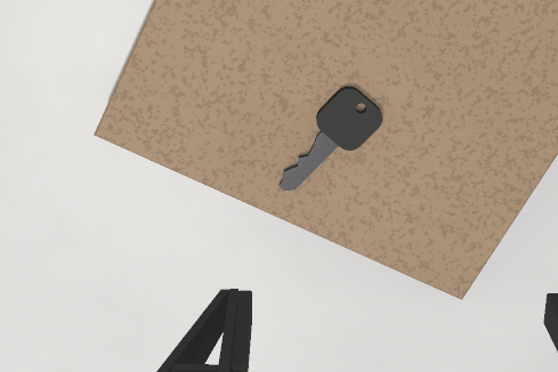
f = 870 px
1. the spot at (130, 325) relative to the jaws, all three axes please
(Unit: m) Answer in a sentence.
Move the gripper 0.089 m left, 0.131 m down and 0.189 m forward.
2. Is the gripper currently to the right of the spot at (548, 213), so that it must move left? Reply YES or NO.
NO
3. Would the key at (336, 132) remain out ahead of the end effector after it moves 0.09 m forward? Reply YES or NO.
YES
4. From the wrist camera's point of view, how high or low is the box at (396, 15) relative to the gripper's aim, in m? Answer in a sentence.
You need 0.015 m up.
5. The spot at (187, 132) closer than 0.3 m to the fingertips? Reply YES or NO.
YES
6. how much left or right till im lined up with the key at (336, 132)
(Unit: m) Tell me briefly.
Just about 0.003 m left.
